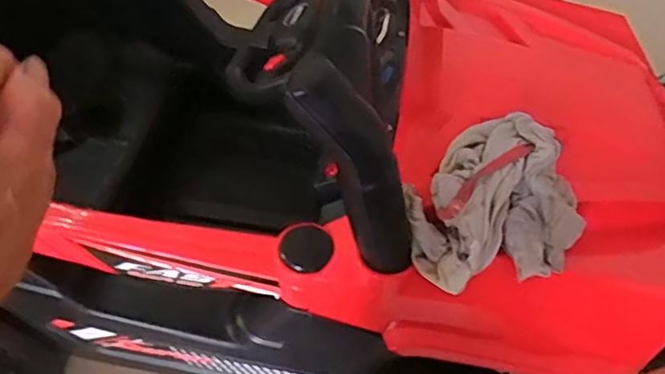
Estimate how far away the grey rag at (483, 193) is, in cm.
42.5
